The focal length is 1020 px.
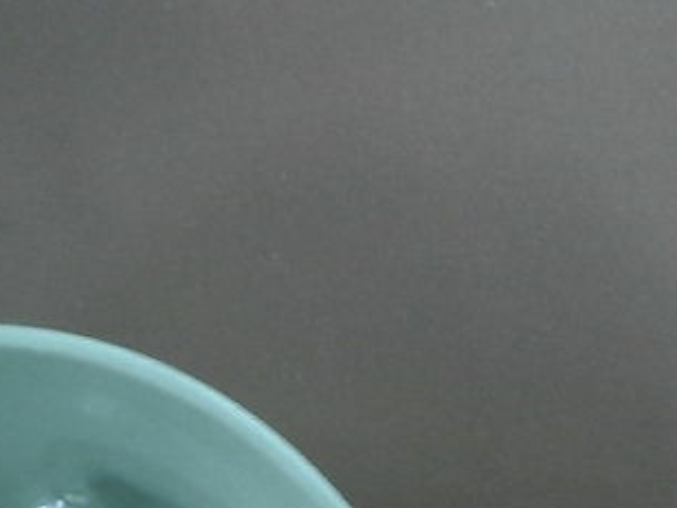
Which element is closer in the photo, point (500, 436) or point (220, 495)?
point (220, 495)

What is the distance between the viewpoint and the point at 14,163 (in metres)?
0.20

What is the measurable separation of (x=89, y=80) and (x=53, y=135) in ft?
0.04

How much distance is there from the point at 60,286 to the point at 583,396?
4.01 inches

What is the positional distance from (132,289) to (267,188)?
0.03m

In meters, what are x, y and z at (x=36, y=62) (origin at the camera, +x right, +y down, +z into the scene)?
(-0.061, -0.039, 0.206)

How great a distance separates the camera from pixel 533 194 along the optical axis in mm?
192

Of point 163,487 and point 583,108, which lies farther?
point 583,108

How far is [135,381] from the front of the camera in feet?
0.45

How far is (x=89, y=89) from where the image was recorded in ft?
0.67

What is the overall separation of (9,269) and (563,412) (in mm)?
110

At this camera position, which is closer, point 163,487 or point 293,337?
point 163,487

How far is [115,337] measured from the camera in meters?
0.20

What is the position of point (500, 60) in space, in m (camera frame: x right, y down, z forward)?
(0.031, -0.037, 0.196)

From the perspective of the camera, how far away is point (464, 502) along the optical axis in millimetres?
185

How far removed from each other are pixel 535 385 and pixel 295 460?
0.07 meters

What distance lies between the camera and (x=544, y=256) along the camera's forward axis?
0.19 m

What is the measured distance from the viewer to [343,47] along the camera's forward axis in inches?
7.86

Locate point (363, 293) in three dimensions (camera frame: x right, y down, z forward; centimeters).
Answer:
(0.5, 0.8, 19.2)

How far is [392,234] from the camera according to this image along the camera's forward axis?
193 mm
